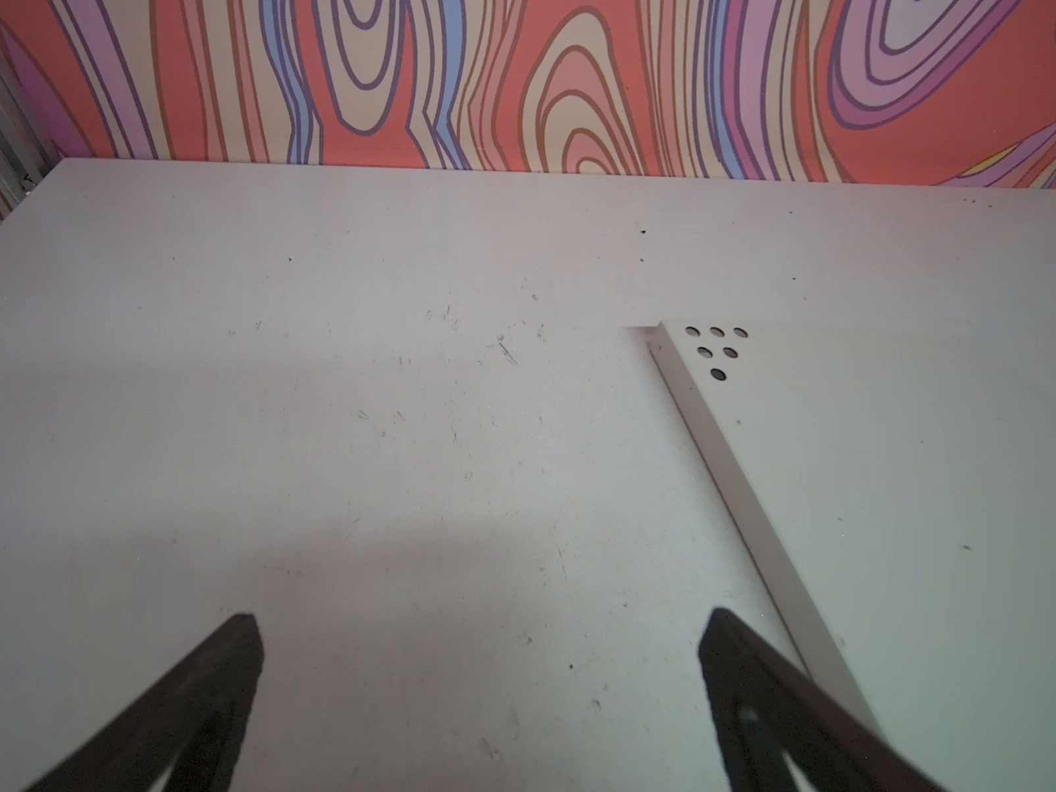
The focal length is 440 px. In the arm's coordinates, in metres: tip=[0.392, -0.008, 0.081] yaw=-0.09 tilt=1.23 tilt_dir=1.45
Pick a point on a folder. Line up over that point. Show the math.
Folder: at (933, 513)
Going straight down, the gripper lands at: (449, 713)
Gap right in the image: about 0.210 m
Gap up in the image: about 0.067 m
Image right, in the arm's axes = (cos(yaw), sin(yaw)) = (cos(-0.09), sin(-0.09)) = (0.996, -0.090)
Image up, in the arm's axes = (-sin(yaw), cos(yaw)) = (0.090, 0.996)
Move = gap right * image right + gap up * image up = 0.210 * (0.996, -0.090) + 0.067 * (0.090, 0.996) = (0.215, 0.048) m
New position = tip + move = (0.392, -0.008) + (0.215, 0.048) = (0.607, 0.040) m
Length of the move = sqrt(0.215^2 + 0.048^2) = 0.220 m
Already lined up (within 0.02 m)? 0.220 >= 0.02, so no
